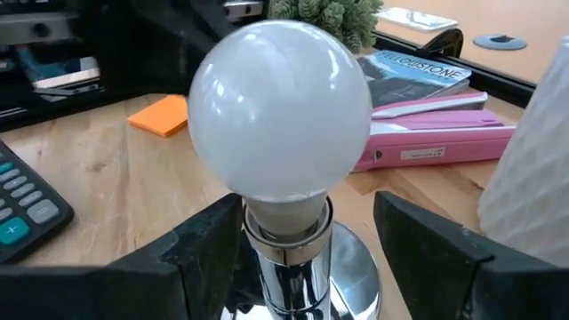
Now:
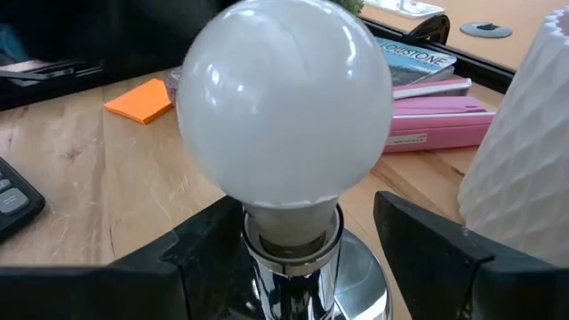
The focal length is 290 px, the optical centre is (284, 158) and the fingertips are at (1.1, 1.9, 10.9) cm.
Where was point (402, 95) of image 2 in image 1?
[417, 109]
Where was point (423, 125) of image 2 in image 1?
[440, 139]
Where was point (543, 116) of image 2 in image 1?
[565, 133]
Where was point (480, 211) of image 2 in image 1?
[502, 225]
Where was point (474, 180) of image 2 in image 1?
[494, 195]
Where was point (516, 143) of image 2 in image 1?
[537, 159]
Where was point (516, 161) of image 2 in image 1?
[538, 177]
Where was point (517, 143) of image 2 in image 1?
[539, 159]
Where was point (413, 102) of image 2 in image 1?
[429, 116]
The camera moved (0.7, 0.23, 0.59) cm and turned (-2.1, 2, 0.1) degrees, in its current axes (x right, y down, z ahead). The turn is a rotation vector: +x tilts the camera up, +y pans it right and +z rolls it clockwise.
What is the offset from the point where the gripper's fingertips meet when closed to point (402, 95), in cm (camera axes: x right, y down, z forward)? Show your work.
Same point in image 1: (417, 109)
Lens distortion: small
Without the rotation = (417, 109) rotated by (2.1, -2, -0.1) degrees = (406, 99)
Shift in x = 406 - 402 = 4 px, too small to triangulate
Estimated depth: about 26.9 cm
Right of the camera = (x - centre x) * depth / focal length = (402 - 284) * 26.9 / 290 = 10.9 cm
Down from the camera = (y - centre y) * depth / focal length = (95 - 158) * 26.9 / 290 = -5.8 cm
Offset = (right, down, depth) - fingertips = (10.9, -5.8, 26.9) - (1.1, 1.9, 10.9) = (9.8, -7.7, 16.0) cm
Is that point where the fingertips would close? no
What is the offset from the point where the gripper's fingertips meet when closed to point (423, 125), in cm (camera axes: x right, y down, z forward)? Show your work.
Same point in image 1: (440, 139)
Lens distortion: small
Without the rotation = (440, 139) rotated by (2.1, -2, -0.1) degrees = (428, 128)
Shift in x = 428 - 423 = 5 px, too small to triangulate
Estimated depth: about 23.7 cm
Right of the camera = (x - centre x) * depth / focal length = (423 - 284) * 23.7 / 290 = 11.4 cm
Down from the camera = (y - centre y) * depth / focal length = (125 - 158) * 23.7 / 290 = -2.7 cm
Offset = (right, down, depth) - fingertips = (11.4, -2.7, 23.7) - (1.1, 1.9, 10.9) = (10.3, -4.6, 12.8) cm
Is that point where the fingertips would close? no
